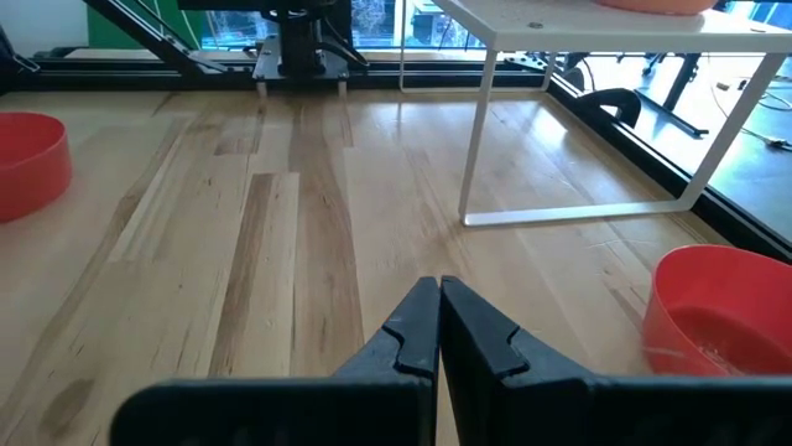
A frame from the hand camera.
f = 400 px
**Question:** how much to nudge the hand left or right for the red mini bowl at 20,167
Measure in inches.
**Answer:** 11.8 in left

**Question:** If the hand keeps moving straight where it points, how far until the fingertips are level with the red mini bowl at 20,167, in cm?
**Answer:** 20.0 cm

